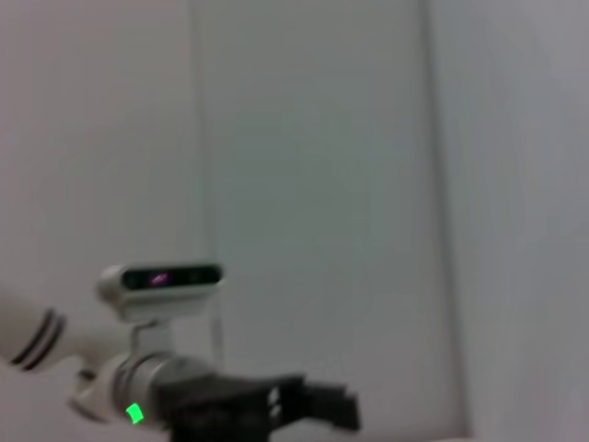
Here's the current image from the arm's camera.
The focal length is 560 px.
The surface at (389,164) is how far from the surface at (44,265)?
~0.472 m

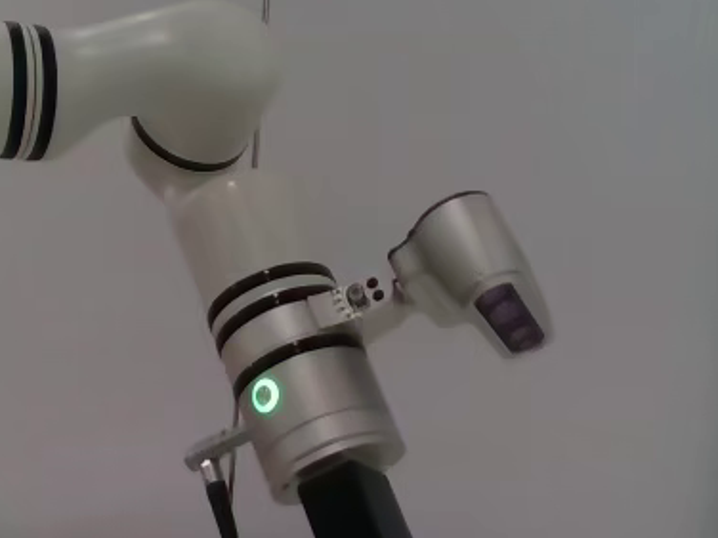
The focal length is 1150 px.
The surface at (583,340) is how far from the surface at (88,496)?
~0.343 m

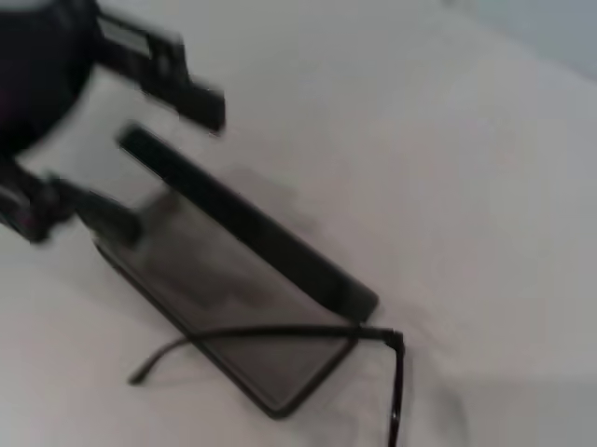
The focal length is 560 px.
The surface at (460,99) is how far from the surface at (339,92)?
~0.086 m

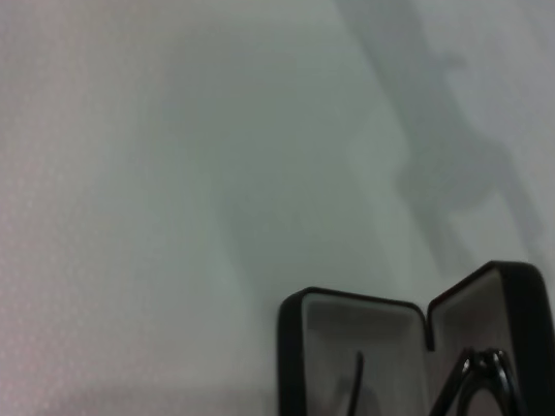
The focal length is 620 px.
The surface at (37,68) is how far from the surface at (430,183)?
~0.180 m

